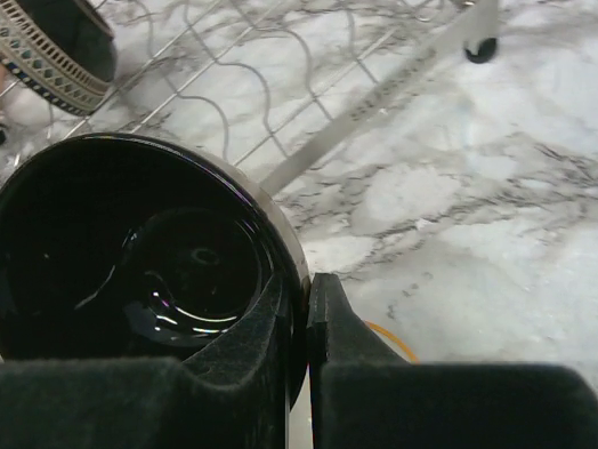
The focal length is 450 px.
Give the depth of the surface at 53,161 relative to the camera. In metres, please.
0.138 metres
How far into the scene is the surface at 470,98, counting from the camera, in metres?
0.317 metres
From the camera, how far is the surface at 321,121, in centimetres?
35.4 centimetres
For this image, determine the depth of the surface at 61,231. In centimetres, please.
16.2 centimetres
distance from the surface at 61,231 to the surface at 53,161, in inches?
1.3 inches
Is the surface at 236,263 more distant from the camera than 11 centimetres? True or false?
true
